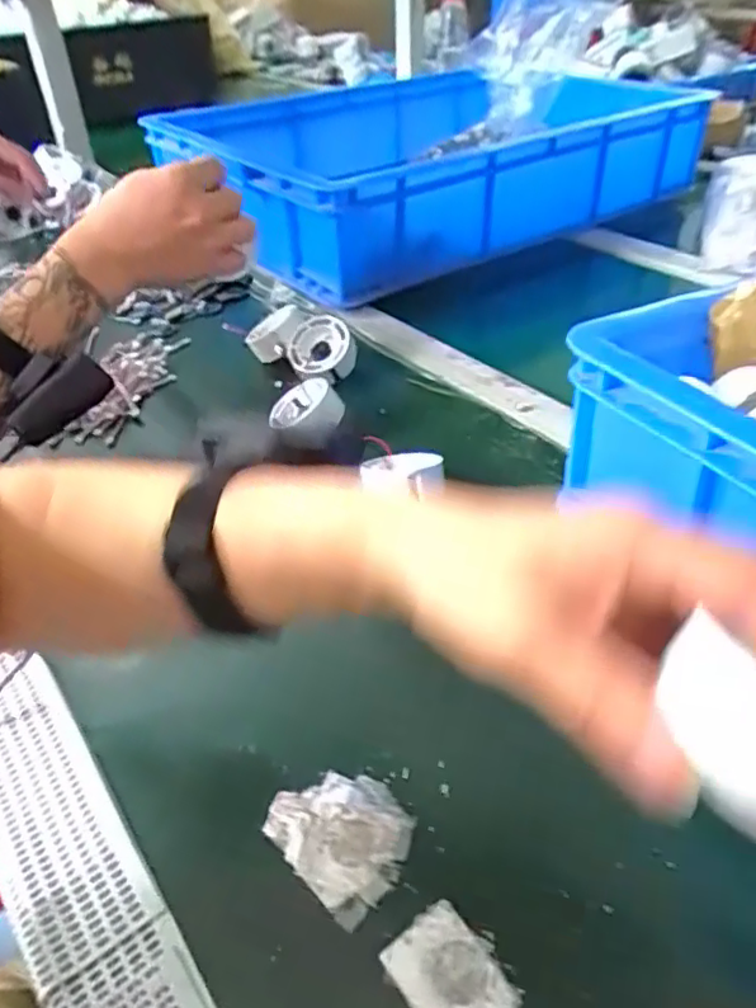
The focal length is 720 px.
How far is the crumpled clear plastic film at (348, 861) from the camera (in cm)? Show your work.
Edge pixels: (279, 791), (377, 905)
Actual size: about 6.9 cm
Apparent size = sqrt((377 - 279)^2 + (905 - 791)^2) = 150 px
Depth = focal length * actual size / apparent size = 720 * 6.9 / 150 = 33.1 cm
